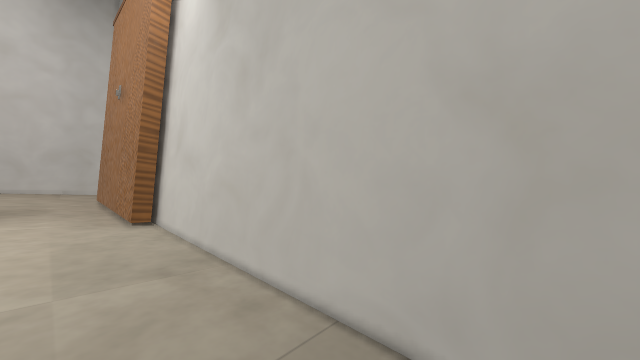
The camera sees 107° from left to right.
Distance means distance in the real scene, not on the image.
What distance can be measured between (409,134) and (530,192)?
0.257 meters

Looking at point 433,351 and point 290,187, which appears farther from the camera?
point 290,187

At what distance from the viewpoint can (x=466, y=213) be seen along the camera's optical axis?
19.20 inches

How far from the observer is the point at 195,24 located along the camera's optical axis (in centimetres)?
153.6

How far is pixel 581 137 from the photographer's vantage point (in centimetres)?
39.0

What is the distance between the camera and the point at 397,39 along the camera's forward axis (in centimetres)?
61.4

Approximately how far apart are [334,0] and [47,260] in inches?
57.56

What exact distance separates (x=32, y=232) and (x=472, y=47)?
2.176 m

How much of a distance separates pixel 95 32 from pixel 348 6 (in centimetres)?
462.2

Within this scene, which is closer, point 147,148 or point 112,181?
point 147,148

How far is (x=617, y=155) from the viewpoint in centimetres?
36.4

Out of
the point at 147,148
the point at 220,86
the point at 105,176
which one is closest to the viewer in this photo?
the point at 220,86

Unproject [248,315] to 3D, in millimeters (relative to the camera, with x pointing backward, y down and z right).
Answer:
(-668, 381, -201)

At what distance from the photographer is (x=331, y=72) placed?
0.752 m

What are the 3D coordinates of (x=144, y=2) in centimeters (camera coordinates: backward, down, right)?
(-186.7, -139.6, -138.0)

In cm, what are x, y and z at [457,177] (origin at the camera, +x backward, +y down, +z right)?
(-50.3, -0.5, 29.1)

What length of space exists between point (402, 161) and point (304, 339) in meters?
0.498

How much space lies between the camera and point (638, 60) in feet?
1.172

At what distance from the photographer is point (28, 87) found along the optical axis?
301.6cm

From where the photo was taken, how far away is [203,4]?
4.831ft

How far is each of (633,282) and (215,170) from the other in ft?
4.380

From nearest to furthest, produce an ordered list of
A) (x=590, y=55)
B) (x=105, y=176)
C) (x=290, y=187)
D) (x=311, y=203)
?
(x=590, y=55) < (x=311, y=203) < (x=290, y=187) < (x=105, y=176)

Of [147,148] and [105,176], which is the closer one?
[147,148]
